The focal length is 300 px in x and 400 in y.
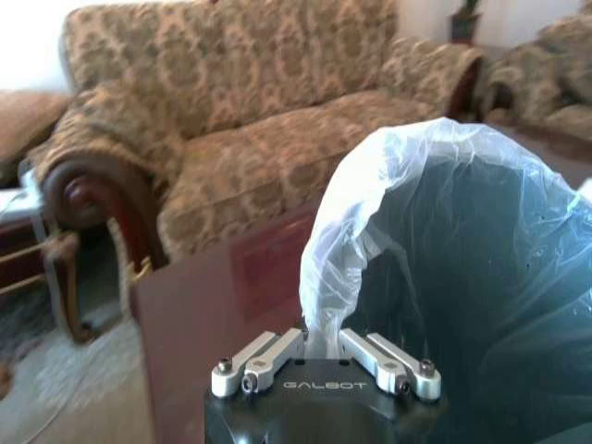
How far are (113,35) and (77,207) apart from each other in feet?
2.47

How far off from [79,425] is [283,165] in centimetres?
110.3

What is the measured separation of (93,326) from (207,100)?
40.42 inches

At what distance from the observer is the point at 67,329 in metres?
1.26

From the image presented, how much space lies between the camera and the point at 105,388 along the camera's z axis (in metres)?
1.19

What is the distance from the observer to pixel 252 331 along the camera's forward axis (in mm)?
657

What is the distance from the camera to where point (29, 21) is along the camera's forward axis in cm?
152.1

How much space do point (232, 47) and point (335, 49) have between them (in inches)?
26.93

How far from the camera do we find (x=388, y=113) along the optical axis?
1782 mm

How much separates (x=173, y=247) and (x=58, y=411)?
0.62m

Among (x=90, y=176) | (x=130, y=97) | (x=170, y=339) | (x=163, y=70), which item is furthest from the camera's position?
(x=163, y=70)

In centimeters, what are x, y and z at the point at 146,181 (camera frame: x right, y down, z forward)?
(-61.7, -12.7, 122.3)

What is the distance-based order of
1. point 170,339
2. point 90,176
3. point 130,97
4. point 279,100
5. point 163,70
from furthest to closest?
1. point 279,100
2. point 163,70
3. point 130,97
4. point 90,176
5. point 170,339

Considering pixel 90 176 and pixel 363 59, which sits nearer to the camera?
pixel 90 176

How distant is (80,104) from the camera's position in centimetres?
115.2

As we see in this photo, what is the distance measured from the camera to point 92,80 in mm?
1437

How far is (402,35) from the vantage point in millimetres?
2669

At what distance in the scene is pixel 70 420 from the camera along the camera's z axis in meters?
1.11

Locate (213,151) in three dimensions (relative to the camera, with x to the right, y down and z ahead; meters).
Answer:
(-0.433, -0.275, 1.531)

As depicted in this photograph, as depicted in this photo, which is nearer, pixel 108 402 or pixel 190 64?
pixel 108 402

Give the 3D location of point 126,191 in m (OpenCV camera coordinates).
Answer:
(-0.651, -0.092, 1.137)

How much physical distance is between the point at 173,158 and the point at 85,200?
376 mm

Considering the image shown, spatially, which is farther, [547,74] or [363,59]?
[363,59]
